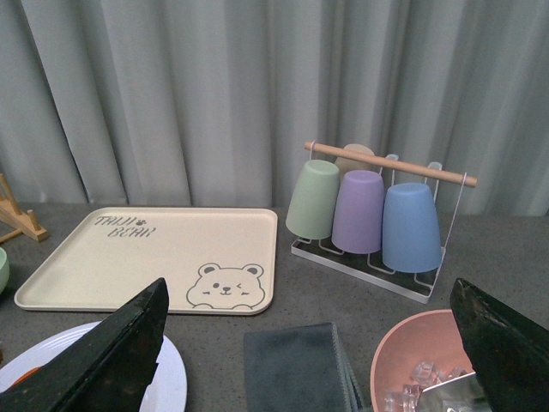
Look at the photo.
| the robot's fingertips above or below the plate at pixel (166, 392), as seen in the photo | above |
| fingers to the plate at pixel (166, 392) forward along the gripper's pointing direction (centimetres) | 13.3 |
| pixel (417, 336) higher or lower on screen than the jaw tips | lower |
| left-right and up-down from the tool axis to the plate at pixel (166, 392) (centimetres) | left 12.0 / down 26.9 |
